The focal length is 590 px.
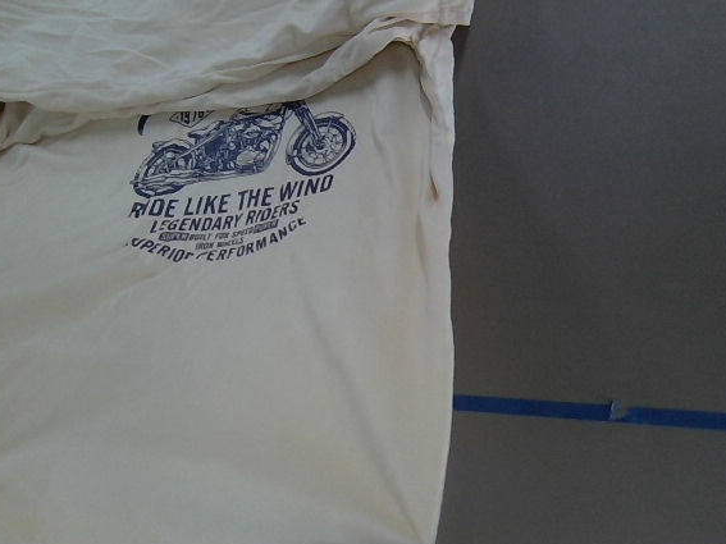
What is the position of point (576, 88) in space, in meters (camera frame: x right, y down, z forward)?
(0.142, -0.122, 0.392)

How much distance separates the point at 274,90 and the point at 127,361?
0.721 ft

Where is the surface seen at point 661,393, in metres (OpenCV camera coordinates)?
(0.179, 0.073, 0.350)

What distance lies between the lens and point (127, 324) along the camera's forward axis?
41.0cm

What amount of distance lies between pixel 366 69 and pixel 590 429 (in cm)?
28.5

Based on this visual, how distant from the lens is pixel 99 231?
44.8cm

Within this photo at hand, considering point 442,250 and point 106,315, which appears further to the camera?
point 106,315

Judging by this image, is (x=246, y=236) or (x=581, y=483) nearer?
(x=581, y=483)

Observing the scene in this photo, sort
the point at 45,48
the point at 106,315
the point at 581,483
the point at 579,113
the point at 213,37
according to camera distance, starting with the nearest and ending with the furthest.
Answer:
the point at 581,483 < the point at 579,113 < the point at 106,315 < the point at 213,37 < the point at 45,48

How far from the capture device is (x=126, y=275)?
42.8 cm

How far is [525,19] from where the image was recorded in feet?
1.340

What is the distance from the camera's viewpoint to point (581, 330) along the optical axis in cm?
36.7

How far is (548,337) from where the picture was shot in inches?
14.62

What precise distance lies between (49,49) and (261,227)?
0.266m

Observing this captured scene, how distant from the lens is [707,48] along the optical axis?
14.74 inches

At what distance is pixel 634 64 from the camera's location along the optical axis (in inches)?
15.13

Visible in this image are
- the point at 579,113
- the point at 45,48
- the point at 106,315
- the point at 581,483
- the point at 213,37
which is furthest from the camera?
the point at 45,48

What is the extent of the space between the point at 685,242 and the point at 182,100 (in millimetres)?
371

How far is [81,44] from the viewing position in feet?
1.631

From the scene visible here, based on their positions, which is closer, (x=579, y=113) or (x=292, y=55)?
(x=579, y=113)

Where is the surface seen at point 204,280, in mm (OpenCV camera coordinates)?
(-108, 6, 408)

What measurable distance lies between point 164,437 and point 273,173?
19.1 centimetres

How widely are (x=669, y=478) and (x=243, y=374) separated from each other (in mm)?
261
